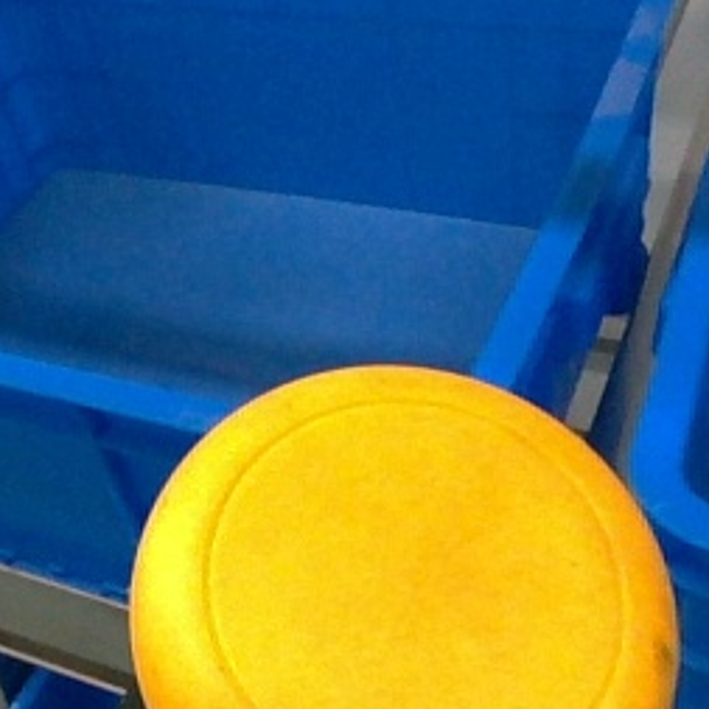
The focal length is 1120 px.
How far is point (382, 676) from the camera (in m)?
0.069
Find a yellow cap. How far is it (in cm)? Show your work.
Location: (404, 612)
Opposite edges: (133, 631), (673, 631)
Size in pixels = 673 - 133 = 540 px
True size ~ 3.6 cm
Distance from the camera = focal length * true size / size in pixels = 1120 * 3.6 / 540 = 7.5 cm
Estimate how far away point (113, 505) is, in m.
0.480
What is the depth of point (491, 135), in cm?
62.2
